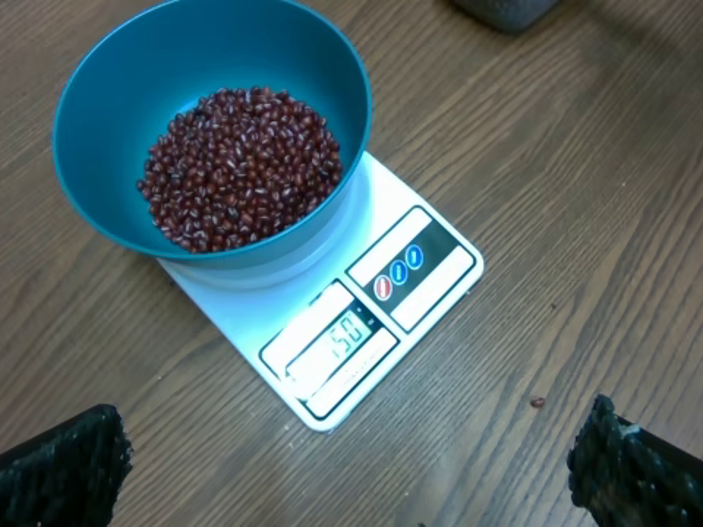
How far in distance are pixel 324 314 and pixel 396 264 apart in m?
0.06

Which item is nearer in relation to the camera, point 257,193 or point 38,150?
point 257,193

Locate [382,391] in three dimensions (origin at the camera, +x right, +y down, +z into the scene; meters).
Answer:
(0.020, 0.079, 0.293)

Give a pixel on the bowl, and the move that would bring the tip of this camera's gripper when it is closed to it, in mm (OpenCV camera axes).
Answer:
[110,103], offset (-143, -129, 187)

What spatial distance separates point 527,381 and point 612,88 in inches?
9.55

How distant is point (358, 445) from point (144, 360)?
0.481 ft

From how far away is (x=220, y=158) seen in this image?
284 millimetres

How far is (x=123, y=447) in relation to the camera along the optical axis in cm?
9.8

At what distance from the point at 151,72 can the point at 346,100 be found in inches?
4.90

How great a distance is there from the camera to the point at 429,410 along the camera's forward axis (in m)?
0.29

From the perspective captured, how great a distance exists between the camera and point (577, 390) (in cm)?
28.9

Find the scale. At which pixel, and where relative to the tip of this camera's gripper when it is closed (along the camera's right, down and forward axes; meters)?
(431, 278), offset (0.050, -0.024, 0.206)

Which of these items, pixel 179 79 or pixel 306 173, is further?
pixel 179 79

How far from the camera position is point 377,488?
274 millimetres

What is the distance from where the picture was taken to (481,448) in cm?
28.0

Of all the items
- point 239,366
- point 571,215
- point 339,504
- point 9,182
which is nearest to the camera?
point 339,504

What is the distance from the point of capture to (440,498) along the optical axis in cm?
27.1

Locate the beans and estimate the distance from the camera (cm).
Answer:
[242,163], 28.1 cm

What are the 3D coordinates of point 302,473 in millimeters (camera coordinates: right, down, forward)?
(-29, 123, 278)

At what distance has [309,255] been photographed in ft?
0.95
